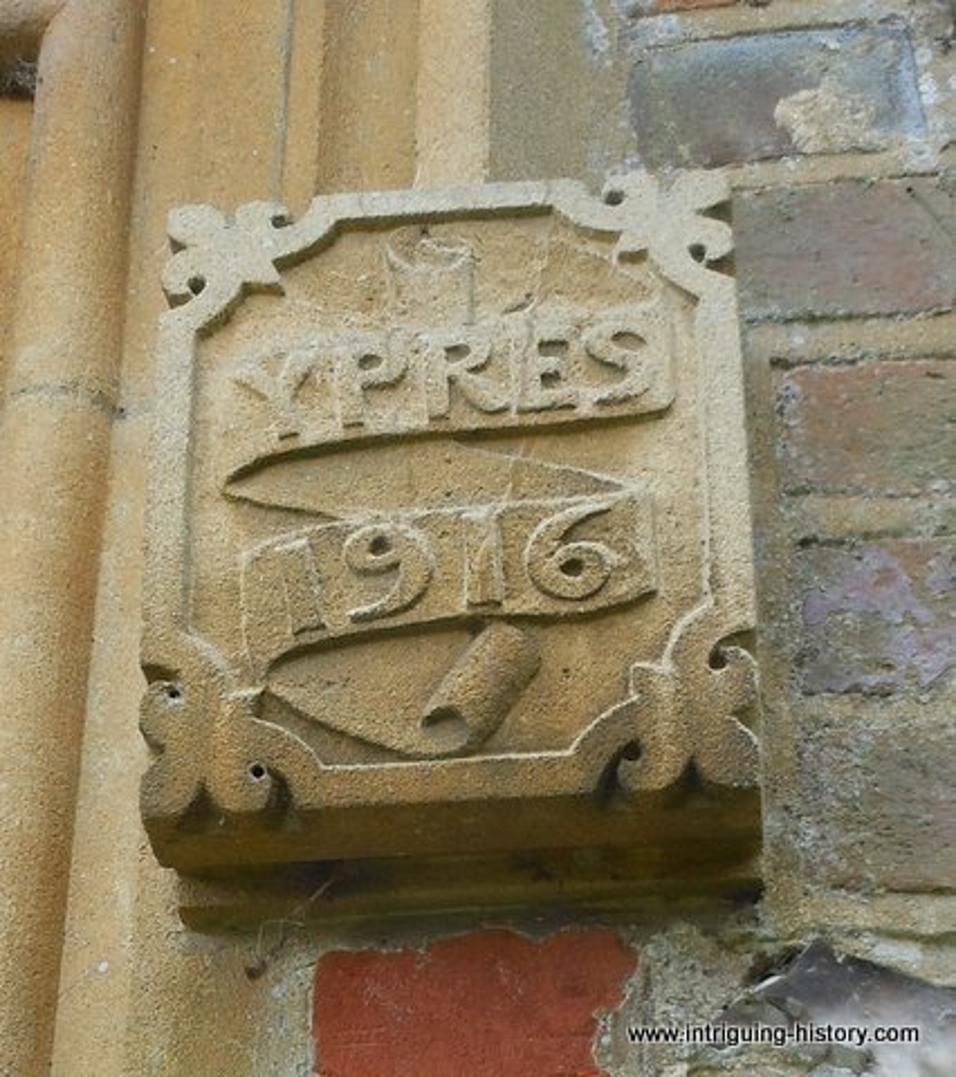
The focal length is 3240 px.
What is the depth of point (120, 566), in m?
1.534
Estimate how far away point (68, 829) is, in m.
1.463
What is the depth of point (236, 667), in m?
1.369
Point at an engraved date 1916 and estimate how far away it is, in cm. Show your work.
Pixel: (447, 568)
Edges: (245, 595), (649, 541)
Size in pixels = sqrt((649 - 245)^2 + (595 - 541)^2) = 408 px
Physical size: about 17.3 cm
Depth = focal length * physical size / size in pixels = 3240 * 17.3 / 408 = 137.4 cm
